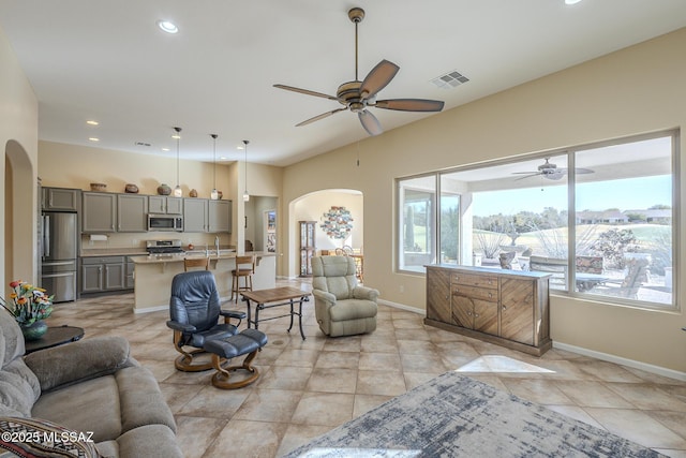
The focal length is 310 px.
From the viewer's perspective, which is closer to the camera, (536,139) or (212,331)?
(212,331)

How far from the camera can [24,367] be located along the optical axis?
1765 mm

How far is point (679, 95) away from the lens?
291cm

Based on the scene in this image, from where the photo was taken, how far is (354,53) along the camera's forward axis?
3209 millimetres

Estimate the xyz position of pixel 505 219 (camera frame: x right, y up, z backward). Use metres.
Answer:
(2.36, 0.14, -4.46)

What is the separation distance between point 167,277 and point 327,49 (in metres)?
4.69

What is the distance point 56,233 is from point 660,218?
9246 mm

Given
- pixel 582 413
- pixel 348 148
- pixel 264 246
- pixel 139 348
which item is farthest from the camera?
pixel 264 246

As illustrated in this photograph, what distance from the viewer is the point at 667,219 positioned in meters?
3.09

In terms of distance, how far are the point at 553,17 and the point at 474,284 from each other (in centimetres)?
294

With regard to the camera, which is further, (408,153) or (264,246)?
(264,246)

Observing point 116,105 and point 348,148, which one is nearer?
point 116,105

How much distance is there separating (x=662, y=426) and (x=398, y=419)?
75.3 inches

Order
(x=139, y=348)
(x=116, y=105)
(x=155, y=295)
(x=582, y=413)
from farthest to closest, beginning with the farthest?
(x=155, y=295), (x=116, y=105), (x=139, y=348), (x=582, y=413)

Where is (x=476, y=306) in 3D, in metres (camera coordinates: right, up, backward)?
(1.76, -1.02, -4.05)

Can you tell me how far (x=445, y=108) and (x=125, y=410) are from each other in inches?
198

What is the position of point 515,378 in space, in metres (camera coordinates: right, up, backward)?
(1.66, -1.43, -2.95)

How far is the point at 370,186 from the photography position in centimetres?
615

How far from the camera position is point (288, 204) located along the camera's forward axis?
8711 millimetres

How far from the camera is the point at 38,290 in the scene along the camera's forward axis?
244cm

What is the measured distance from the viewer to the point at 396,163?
18.5ft

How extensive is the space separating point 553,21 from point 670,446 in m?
3.37

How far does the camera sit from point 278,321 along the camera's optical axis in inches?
190
